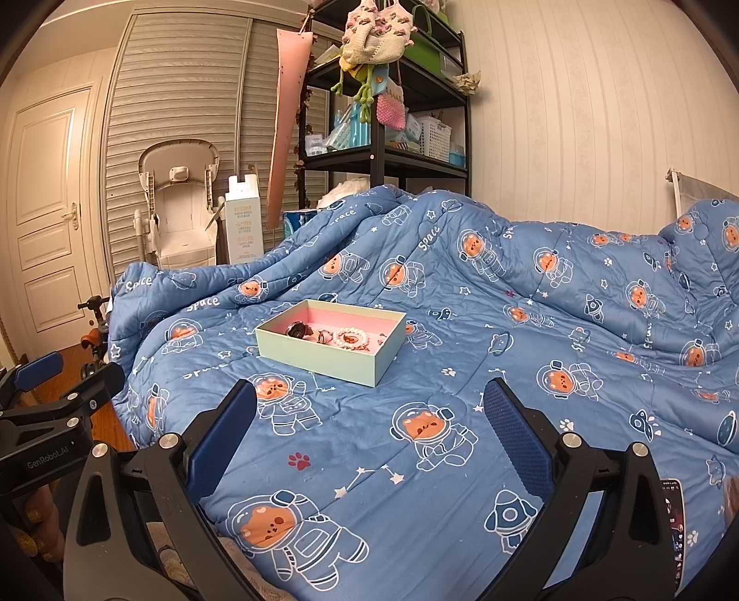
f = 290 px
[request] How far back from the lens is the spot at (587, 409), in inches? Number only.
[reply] 10.6
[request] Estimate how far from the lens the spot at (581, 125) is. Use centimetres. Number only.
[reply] 89.0
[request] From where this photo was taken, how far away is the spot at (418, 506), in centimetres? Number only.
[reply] 18.9
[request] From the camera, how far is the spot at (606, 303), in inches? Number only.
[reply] 17.8
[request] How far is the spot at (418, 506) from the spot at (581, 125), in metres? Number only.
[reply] 1.580
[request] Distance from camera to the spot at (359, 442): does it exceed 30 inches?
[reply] No.
